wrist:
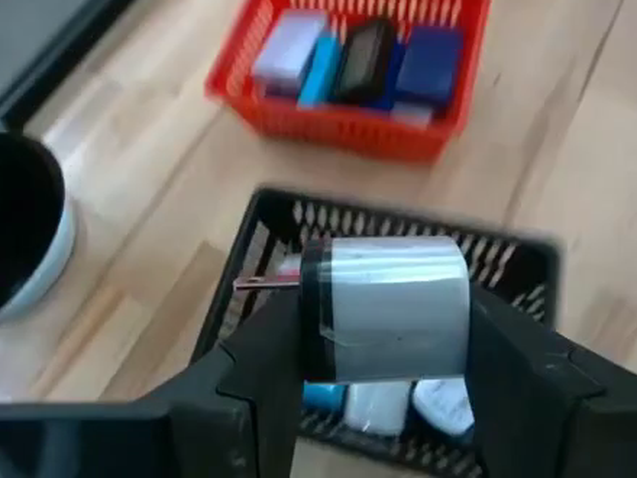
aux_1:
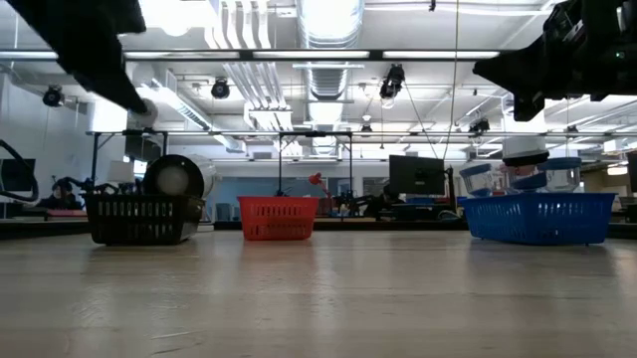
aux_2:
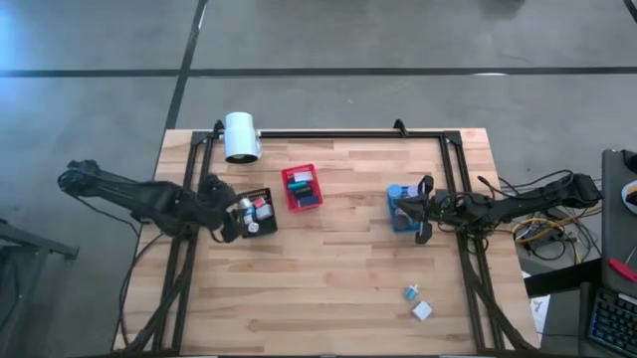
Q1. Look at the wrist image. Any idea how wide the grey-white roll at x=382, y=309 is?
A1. Best guess: 3.3 centimetres.

